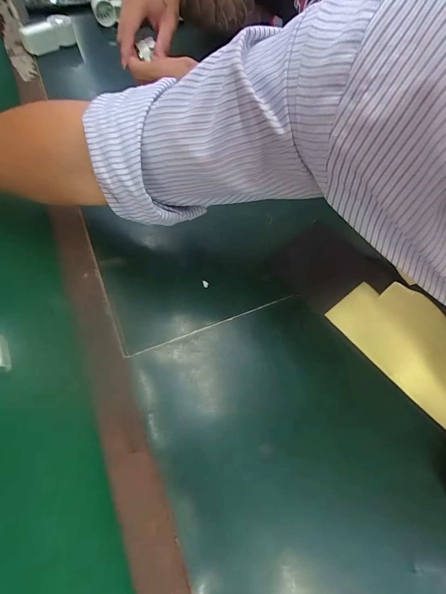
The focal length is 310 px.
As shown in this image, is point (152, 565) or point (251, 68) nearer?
point (251, 68)

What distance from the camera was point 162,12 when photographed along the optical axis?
45.7 centimetres

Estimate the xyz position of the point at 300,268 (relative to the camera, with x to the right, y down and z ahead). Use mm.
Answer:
(96, -36, 379)

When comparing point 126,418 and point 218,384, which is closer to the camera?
point 126,418

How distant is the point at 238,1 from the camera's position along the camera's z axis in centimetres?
56.1

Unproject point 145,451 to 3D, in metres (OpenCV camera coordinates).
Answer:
(-0.070, 0.139, 0.276)

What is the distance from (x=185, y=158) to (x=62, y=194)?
0.141m

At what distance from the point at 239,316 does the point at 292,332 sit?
61mm

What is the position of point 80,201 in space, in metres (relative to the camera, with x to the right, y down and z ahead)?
(-0.145, -0.097, 0.311)

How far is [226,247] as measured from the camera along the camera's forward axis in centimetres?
38.0

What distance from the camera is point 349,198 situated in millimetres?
195

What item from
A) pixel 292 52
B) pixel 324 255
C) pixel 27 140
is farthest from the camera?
pixel 324 255

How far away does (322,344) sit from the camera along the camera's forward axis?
0.333 metres

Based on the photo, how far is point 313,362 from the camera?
1.087 feet

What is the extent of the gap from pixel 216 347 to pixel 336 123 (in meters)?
0.228

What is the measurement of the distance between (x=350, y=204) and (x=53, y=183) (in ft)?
0.871

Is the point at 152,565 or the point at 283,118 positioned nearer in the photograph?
the point at 283,118

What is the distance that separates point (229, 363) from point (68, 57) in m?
0.657

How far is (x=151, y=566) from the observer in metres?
0.234

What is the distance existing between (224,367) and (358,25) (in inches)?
10.86

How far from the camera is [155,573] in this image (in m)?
0.232

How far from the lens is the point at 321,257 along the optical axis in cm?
37.2

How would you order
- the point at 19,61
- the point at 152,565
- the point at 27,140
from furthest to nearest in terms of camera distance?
the point at 19,61
the point at 27,140
the point at 152,565
